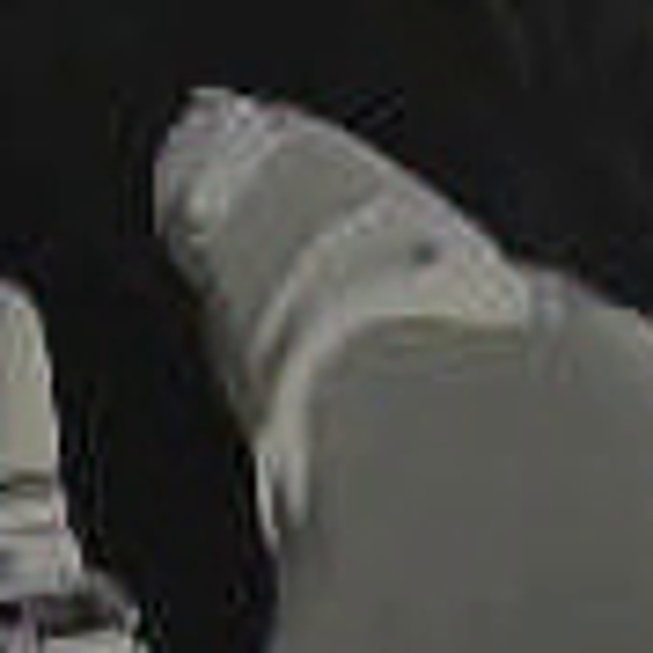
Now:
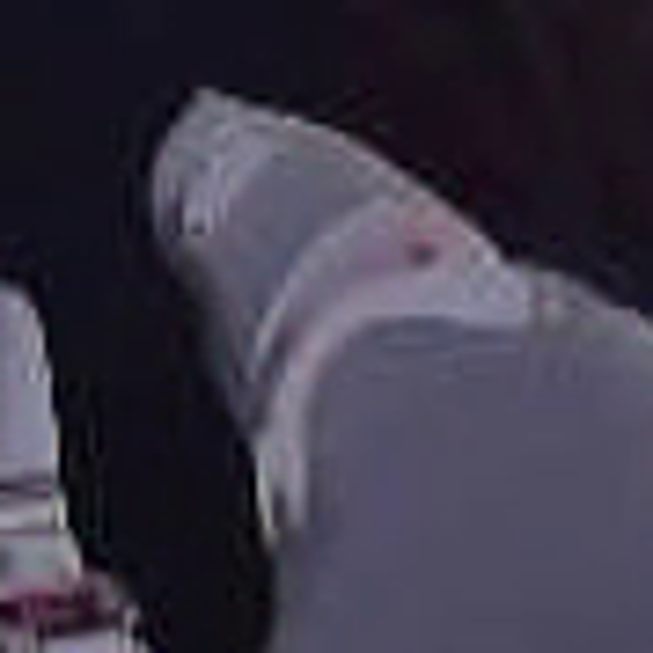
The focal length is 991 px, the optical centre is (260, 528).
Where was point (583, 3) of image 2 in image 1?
[561, 0]
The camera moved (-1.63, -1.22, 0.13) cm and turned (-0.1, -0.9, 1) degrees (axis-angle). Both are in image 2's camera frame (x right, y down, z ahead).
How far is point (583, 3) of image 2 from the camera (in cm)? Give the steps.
In image 1: (561, 0)
Lens distortion: too large to triangulate
Depth ≈ 100.7 cm
